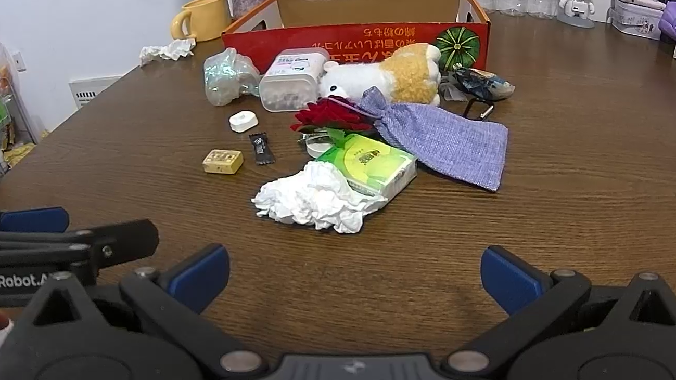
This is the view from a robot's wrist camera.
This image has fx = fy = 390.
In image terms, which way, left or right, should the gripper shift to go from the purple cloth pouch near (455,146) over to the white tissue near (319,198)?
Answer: left
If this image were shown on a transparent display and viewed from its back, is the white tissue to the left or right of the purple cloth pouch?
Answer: right
